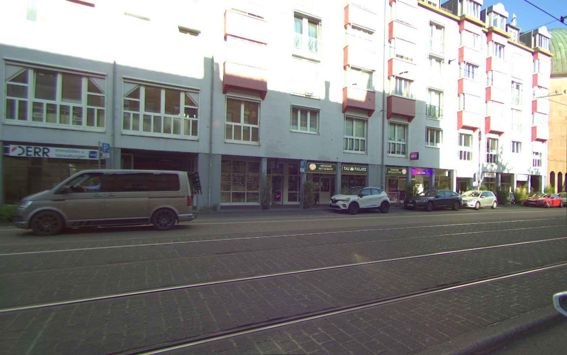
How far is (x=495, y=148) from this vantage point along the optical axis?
94.6 ft

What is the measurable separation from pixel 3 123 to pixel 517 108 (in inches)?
1612

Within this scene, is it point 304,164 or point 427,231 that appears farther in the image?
point 304,164

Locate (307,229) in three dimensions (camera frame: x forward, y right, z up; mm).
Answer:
(8786, 668, -1432)

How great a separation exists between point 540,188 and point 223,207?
1420 inches

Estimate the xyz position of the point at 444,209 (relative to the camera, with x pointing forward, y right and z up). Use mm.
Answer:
(20116, 10989, -1998)

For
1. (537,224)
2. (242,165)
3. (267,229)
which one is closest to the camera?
(267,229)

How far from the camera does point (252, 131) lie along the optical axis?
20.3 m

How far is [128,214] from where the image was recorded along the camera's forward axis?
8.86 m

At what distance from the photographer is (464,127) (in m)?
26.5

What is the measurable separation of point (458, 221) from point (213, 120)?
12845 millimetres

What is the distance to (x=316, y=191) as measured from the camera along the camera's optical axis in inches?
904

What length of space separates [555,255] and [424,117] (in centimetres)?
2002

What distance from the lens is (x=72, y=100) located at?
44.0 ft

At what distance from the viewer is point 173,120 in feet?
50.6

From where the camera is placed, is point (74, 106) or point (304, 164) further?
point (304, 164)

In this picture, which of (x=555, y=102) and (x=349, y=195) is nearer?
(x=349, y=195)

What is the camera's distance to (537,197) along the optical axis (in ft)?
91.4

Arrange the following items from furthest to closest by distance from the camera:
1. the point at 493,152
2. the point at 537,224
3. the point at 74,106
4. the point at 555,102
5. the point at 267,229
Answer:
the point at 555,102 > the point at 493,152 > the point at 74,106 > the point at 537,224 > the point at 267,229

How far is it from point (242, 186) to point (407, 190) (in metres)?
12.7

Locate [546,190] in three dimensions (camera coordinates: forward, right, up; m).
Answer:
(32.47, 29.17, -1.11)

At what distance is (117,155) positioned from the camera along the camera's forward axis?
14.2 m

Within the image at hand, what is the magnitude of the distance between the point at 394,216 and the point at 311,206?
5739 mm
